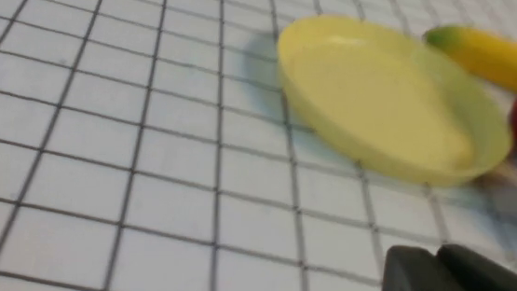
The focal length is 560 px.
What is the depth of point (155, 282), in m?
0.256
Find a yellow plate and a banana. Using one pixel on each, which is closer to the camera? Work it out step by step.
Yellow plate: at (385, 98), depth ≈ 44.4 cm
Banana: at (486, 54), depth ≈ 50.5 cm
Depths: 44.4 < 50.5
Closer: yellow plate
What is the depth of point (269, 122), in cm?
37.9
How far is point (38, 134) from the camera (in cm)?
30.5
